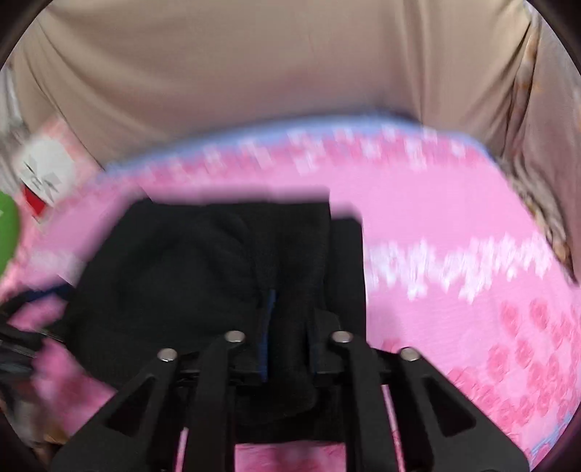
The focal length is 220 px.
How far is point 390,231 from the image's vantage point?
0.22m

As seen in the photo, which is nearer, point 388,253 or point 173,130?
point 388,253

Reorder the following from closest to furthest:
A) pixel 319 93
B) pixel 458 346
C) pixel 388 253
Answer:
pixel 458 346 → pixel 388 253 → pixel 319 93

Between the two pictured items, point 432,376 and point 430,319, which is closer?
point 432,376

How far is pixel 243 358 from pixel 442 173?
1.219 ft

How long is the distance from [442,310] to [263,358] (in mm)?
167

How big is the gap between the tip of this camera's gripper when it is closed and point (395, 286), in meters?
0.11

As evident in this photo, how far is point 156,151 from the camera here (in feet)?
1.79

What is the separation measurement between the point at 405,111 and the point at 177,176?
1.688 feet

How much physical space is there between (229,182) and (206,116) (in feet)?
0.74

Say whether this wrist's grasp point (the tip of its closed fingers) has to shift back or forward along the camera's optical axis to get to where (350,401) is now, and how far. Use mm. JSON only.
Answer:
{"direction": "back", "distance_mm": 80}

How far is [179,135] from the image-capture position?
0.50 metres

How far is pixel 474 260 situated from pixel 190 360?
10.26 inches

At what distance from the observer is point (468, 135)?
1.139 feet

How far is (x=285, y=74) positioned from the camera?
34.4 cm

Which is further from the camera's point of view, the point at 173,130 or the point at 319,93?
the point at 173,130

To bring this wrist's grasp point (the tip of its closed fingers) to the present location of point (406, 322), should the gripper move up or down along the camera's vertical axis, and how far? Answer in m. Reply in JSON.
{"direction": "down", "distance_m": 0.035}

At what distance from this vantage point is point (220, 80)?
34.7 cm

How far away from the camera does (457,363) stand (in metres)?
0.12

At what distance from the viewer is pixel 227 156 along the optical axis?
16.79 inches

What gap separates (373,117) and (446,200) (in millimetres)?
305

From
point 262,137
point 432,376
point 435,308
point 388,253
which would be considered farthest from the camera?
point 262,137

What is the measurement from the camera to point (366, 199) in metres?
0.27

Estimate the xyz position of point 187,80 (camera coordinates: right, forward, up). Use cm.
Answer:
(-20.7, 33.4, 31.6)

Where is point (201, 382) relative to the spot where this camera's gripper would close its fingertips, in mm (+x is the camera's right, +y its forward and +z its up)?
(-27, -78, -7)

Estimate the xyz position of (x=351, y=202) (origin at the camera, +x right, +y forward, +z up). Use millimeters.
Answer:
(76, 265, 41)

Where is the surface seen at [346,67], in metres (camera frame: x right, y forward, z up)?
(0.109, 0.327, 0.322)
